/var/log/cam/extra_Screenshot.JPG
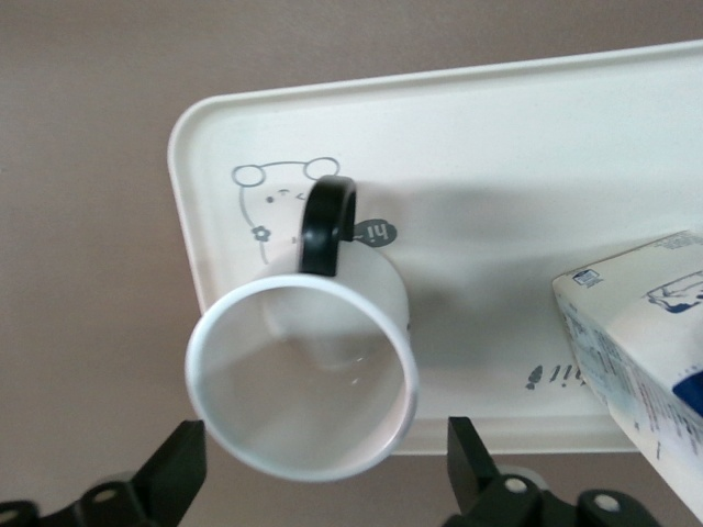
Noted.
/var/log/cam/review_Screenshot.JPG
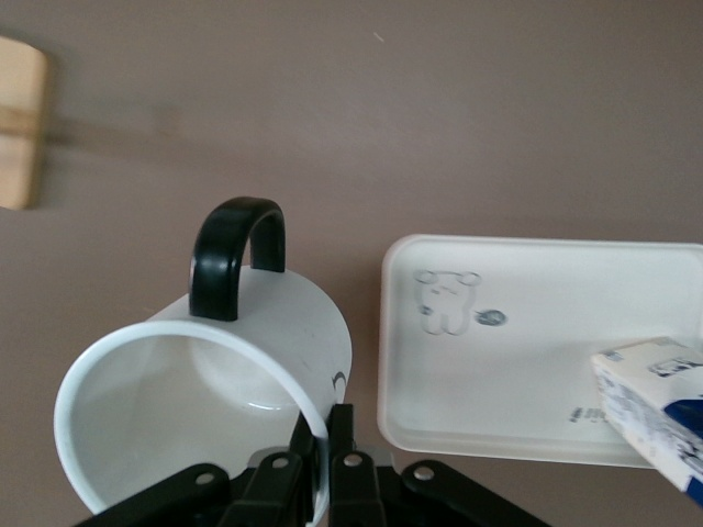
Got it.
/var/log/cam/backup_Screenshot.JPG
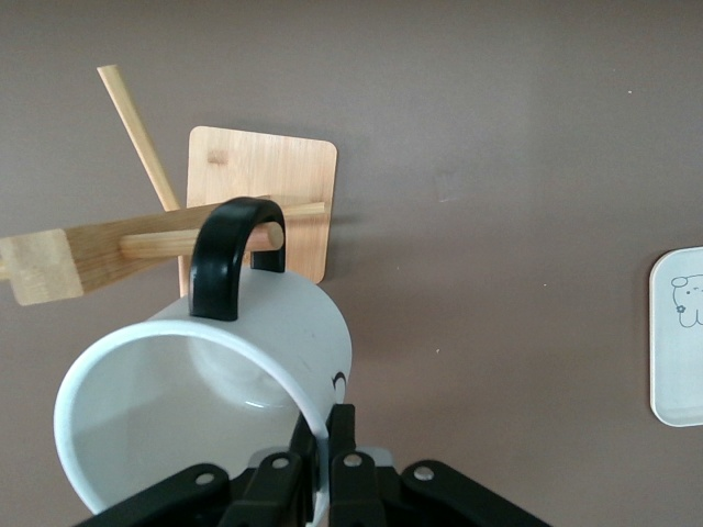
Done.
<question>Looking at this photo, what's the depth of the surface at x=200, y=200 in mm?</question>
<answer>475</answer>
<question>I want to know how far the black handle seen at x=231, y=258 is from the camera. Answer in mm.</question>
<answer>127</answer>
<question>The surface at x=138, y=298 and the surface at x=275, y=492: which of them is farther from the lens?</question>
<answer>surface at x=138, y=298</answer>
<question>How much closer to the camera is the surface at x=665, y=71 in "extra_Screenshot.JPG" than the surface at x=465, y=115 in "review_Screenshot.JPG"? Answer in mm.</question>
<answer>184</answer>
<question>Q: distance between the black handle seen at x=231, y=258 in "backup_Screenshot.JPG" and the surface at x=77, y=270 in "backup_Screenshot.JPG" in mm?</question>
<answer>84</answer>
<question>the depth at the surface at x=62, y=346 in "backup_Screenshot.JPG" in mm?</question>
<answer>515</answer>
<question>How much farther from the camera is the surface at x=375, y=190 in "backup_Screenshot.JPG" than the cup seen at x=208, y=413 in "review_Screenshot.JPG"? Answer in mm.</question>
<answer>279</answer>
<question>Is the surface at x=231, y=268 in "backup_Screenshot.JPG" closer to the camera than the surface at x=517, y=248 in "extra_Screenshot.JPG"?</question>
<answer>Yes</answer>
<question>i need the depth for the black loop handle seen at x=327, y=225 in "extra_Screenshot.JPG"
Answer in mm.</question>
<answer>165</answer>
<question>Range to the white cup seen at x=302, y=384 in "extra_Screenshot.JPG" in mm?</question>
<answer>239</answer>
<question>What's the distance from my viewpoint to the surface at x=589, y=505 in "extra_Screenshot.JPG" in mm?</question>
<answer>95</answer>
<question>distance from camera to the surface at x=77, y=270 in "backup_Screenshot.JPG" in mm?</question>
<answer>168</answer>
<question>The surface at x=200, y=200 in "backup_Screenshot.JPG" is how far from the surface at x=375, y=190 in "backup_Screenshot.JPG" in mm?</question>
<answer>196</answer>
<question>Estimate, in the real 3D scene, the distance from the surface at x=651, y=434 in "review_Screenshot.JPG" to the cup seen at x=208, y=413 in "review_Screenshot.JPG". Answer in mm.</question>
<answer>345</answer>
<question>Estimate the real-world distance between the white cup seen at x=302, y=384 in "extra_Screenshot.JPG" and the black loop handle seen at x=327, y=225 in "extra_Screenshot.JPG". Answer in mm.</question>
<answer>112</answer>
